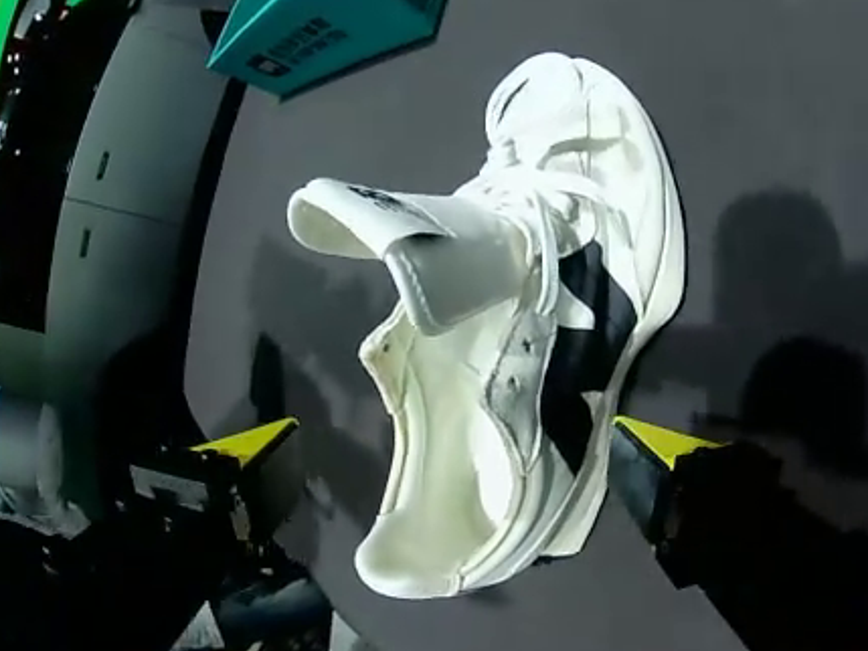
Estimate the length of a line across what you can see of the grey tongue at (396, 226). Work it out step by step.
Real size ≈ 6.4 cm
Opposite edges: (332, 180), (499, 301)
Size in the image = sqrt((499 - 332)^2 + (301 - 180)^2) = 206 px
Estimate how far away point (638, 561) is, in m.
0.185
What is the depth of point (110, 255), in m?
1.792
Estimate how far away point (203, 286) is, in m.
0.776
